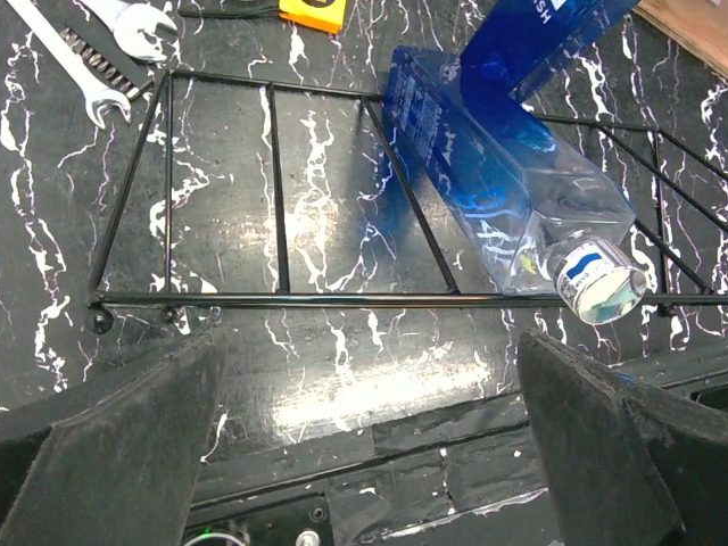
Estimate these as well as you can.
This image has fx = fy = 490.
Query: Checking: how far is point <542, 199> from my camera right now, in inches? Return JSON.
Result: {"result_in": 9.1}
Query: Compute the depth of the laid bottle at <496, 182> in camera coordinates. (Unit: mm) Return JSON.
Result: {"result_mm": 260}
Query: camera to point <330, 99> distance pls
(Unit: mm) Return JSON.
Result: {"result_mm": 450}
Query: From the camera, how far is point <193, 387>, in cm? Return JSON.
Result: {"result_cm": 12.6}
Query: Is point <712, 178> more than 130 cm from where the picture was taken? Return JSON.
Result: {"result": false}
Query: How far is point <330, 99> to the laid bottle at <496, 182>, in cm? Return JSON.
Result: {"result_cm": 24.2}
